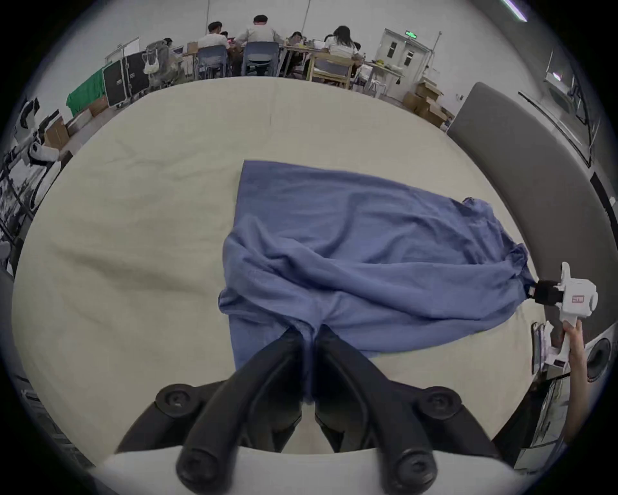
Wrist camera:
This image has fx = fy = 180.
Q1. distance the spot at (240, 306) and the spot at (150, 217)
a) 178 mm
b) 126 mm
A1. a)

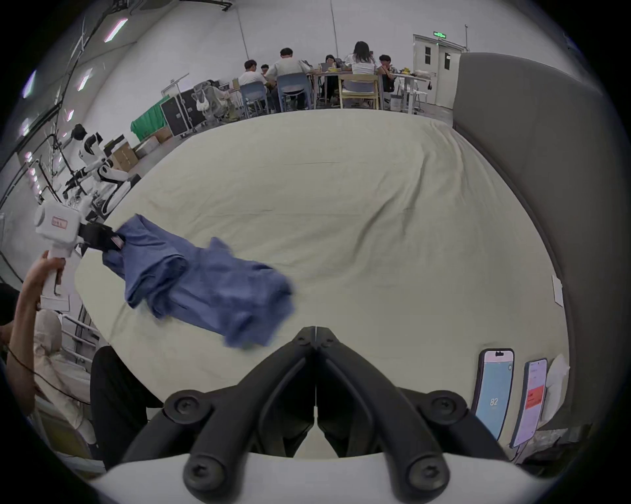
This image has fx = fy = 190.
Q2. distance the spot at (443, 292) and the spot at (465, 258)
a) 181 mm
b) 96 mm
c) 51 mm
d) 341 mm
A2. b)

